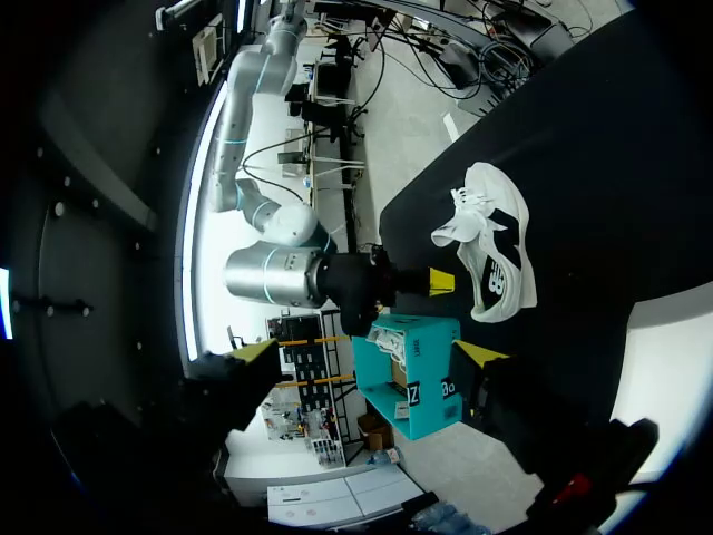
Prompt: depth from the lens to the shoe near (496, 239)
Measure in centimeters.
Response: Approx. 32.0 cm.

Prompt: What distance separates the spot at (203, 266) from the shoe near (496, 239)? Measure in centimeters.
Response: Approx. 347.5 cm.

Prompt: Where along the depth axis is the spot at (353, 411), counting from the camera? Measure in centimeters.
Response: Approx. 309.6 cm.

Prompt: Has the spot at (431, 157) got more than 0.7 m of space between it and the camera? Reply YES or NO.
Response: YES.

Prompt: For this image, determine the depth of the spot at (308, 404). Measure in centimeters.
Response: Approx. 251.3 cm.

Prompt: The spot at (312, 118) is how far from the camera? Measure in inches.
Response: Approx. 101.5 in.

